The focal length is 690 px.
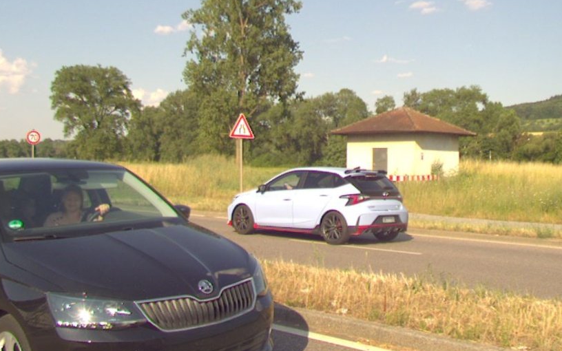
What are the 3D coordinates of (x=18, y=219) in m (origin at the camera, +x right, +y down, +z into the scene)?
(-2.13, 0.34, 5.78)

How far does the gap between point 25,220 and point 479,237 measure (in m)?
10.8

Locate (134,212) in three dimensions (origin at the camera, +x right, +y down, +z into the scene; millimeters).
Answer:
(-1151, 279, 5575)

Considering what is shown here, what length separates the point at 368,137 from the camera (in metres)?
39.7

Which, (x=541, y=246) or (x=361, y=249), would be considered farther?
(x=541, y=246)

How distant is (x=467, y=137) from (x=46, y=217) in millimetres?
36702

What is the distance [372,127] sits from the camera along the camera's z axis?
3958 centimetres

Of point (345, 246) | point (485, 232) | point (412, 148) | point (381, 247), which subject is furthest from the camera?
point (412, 148)

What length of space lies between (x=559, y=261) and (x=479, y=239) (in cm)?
367

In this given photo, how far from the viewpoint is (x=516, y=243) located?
1387 centimetres

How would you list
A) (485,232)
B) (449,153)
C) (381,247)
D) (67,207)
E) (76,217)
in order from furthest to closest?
1. (449,153)
2. (485,232)
3. (381,247)
4. (76,217)
5. (67,207)

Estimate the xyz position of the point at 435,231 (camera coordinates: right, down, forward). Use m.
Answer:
(2.72, 0.95, 11.88)

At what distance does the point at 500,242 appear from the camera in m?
14.2

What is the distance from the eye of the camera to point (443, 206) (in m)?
12.3

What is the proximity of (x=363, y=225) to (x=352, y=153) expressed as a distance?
28.4 metres

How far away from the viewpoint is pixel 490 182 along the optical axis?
106 ft

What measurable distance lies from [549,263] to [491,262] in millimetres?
948

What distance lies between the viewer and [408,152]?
37.6 m

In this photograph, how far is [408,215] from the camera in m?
11.7

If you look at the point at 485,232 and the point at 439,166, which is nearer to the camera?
the point at 485,232

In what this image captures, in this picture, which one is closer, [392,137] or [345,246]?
[345,246]

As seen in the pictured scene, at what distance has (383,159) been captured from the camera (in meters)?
38.8

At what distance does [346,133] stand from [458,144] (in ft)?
22.5
